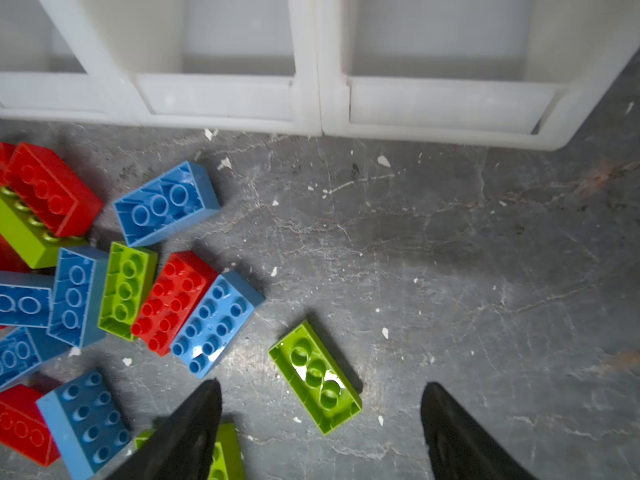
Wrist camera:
<question>How far from the legos at x=171, y=303 is pixel x=325, y=432? Roughly is fine.</question>
<answer>130mm.</answer>
<question>How far from pixel x=79, y=259 is pixel x=202, y=303? Roughly is fine.</question>
<answer>105mm.</answer>
<question>How far from pixel x=261, y=405 is pixel x=390, y=199? Roughly is fine.</question>
<answer>166mm.</answer>
<question>How far from pixel x=583, y=348 is pixel x=629, y=99? Roughly is fine.</question>
<answer>133mm.</answer>
<question>So how far away from us is the legos at x=171, y=303 in this picture? Roughly is fine.</question>
<answer>183mm.</answer>
<question>How far does the camera sit from pixel x=583, y=348? Roughly is fine.</question>
<answer>157mm.</answer>
<question>In this picture, how far from the camera is pixel x=261, y=405? Roughly is fine.</question>
<answer>199mm.</answer>
